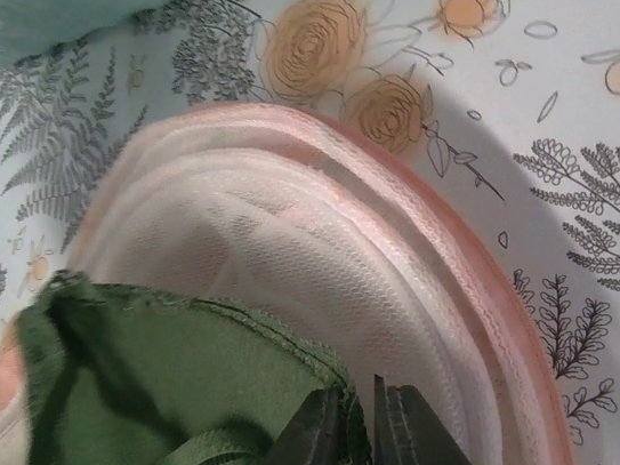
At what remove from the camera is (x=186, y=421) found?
127 millimetres

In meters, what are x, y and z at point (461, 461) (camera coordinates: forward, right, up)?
(0.062, 0.020, -0.030)

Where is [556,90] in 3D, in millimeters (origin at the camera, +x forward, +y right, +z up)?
(121, 64, 37)

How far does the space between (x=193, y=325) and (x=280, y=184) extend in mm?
40

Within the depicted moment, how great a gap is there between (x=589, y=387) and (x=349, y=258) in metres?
0.063

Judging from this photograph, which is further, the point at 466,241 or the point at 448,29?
the point at 448,29

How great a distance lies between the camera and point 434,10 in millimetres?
144

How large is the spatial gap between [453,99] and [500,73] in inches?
0.56

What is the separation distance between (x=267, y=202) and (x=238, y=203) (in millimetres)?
11

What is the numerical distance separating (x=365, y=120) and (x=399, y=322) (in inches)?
2.78

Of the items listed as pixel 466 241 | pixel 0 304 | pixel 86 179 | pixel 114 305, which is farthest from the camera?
pixel 0 304

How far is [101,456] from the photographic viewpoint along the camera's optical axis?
0.452ft

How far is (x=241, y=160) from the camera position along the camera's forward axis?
130mm

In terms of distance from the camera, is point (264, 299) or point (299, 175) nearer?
point (299, 175)

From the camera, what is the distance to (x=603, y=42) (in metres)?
0.116

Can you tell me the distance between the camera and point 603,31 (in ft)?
0.383

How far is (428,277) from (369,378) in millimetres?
33

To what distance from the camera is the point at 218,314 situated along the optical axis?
0.114 metres

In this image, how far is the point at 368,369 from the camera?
118mm

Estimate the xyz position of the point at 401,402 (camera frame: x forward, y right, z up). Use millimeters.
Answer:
(82, 16, -29)

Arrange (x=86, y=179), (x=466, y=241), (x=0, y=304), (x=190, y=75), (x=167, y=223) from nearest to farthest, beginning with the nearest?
1. (x=466, y=241)
2. (x=167, y=223)
3. (x=190, y=75)
4. (x=86, y=179)
5. (x=0, y=304)

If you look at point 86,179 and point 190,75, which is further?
point 86,179

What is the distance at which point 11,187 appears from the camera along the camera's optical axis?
267mm
